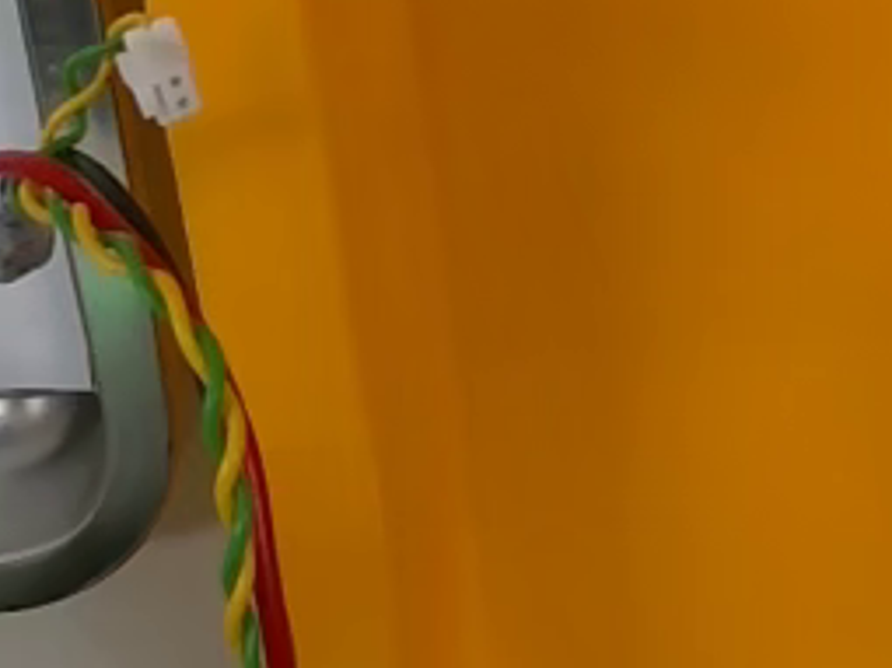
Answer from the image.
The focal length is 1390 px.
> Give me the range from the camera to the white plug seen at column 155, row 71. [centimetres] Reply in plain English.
Relative to the camera, the white plug seen at column 155, row 71 sits at a depth of 13.9 cm.
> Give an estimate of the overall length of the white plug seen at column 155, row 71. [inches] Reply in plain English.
The object referred to as the white plug seen at column 155, row 71 is roughly 0.4 in long.
